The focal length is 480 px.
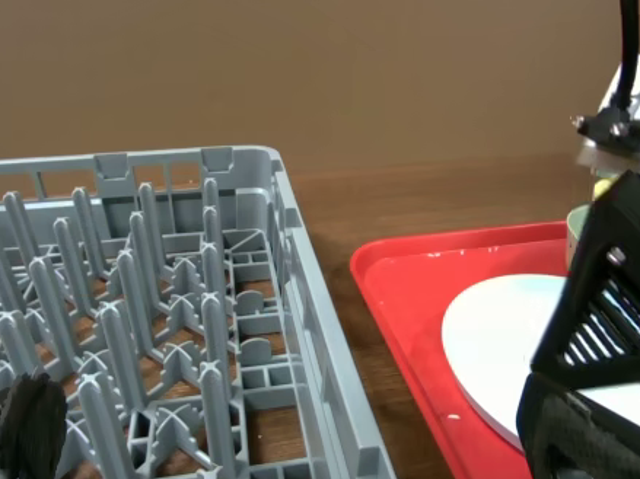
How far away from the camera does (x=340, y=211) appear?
54.4 centimetres

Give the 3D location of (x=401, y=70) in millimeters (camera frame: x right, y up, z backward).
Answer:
(103, 216, -607)

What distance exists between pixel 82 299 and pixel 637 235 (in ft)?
1.150

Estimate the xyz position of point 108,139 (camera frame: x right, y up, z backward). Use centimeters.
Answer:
(-26.1, 12.4, -56.6)

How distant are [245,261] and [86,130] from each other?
29.4 centimetres

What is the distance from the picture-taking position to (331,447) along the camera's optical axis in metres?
0.211

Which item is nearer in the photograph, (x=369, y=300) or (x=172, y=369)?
(x=172, y=369)

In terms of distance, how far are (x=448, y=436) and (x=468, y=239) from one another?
231 mm

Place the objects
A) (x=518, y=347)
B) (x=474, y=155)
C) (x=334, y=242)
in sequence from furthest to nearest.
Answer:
(x=474, y=155)
(x=334, y=242)
(x=518, y=347)

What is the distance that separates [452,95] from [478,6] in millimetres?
110

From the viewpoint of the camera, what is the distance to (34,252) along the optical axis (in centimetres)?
38.8

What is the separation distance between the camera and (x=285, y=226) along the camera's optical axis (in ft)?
1.069

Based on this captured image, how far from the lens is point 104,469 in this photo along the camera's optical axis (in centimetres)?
21.8

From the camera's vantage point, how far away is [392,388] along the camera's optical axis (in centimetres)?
32.3

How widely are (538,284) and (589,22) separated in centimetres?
43.0

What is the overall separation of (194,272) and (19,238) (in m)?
0.147

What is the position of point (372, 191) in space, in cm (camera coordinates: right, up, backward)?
(6.4, 6.0, -59.2)

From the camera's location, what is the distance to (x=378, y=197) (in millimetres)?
580

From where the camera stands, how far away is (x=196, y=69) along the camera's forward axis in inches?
21.57

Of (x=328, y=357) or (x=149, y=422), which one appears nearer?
(x=328, y=357)

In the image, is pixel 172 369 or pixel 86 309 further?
pixel 86 309

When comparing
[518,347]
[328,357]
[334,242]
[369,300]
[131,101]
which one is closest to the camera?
[328,357]

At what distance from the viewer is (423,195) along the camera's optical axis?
1.909 ft
